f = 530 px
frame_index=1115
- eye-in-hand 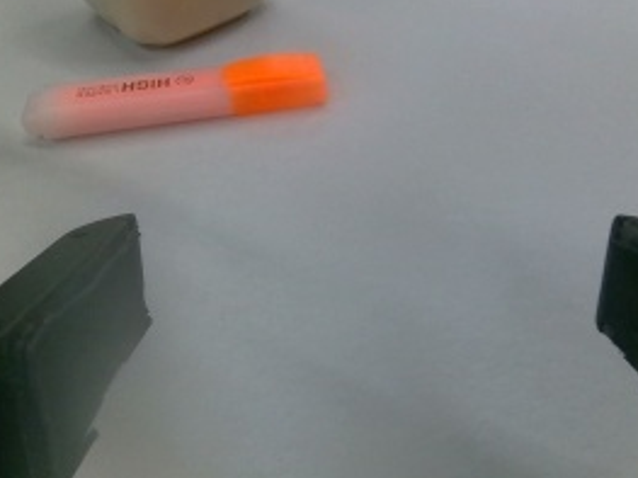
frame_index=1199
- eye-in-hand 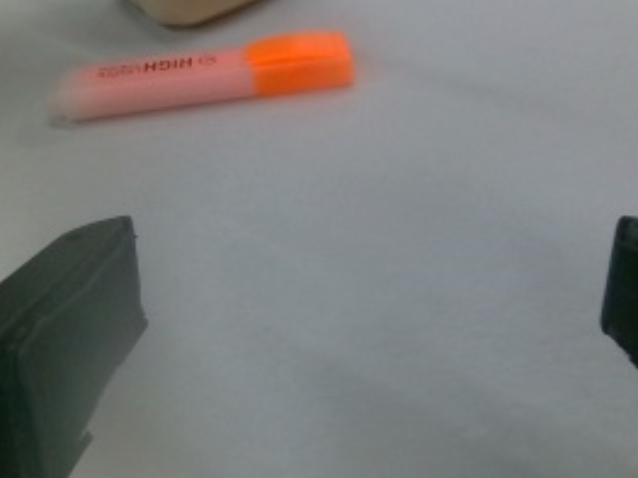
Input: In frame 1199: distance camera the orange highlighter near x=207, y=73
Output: ~20.2 cm.
